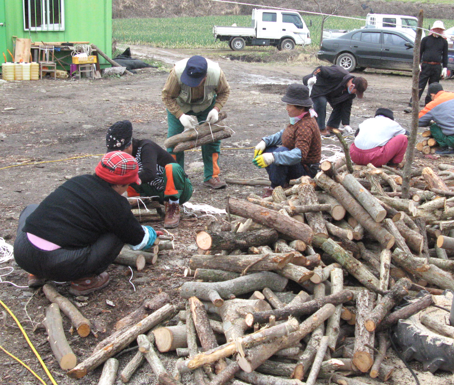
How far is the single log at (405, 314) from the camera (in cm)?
300.2
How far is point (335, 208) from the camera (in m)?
3.984
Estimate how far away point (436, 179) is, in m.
4.973
